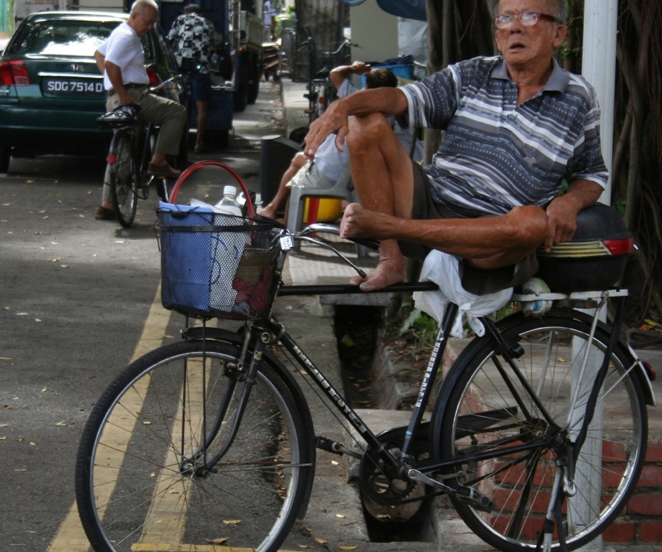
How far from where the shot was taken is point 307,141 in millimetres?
3446

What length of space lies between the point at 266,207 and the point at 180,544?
552 centimetres

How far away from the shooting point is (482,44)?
7.15m

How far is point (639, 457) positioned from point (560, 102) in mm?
1231

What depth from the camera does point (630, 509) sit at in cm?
431

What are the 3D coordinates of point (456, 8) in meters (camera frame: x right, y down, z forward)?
(0.71, -1.52, 6.96)

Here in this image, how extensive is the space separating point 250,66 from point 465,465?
20.6 meters

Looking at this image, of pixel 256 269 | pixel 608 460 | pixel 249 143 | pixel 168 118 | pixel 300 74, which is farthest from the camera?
pixel 300 74

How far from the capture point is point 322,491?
494 cm

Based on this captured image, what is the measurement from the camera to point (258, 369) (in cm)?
359

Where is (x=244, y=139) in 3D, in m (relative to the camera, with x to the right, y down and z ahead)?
(-1.30, -2.04, 18.38)

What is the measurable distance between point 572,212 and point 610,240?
154 mm

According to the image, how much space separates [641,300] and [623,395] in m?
2.28

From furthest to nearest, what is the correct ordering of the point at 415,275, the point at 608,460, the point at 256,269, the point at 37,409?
the point at 415,275 > the point at 37,409 > the point at 608,460 > the point at 256,269

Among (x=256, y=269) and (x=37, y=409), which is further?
(x=37, y=409)

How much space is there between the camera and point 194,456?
3.65 metres

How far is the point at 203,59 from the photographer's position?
1546 centimetres

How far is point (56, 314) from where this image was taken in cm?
733

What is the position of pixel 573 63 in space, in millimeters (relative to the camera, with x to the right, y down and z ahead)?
(1248, -1092, 6309)

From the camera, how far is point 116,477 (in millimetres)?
3652

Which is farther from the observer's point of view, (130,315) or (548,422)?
(130,315)

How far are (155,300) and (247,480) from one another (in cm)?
412

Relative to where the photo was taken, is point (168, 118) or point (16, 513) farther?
point (168, 118)
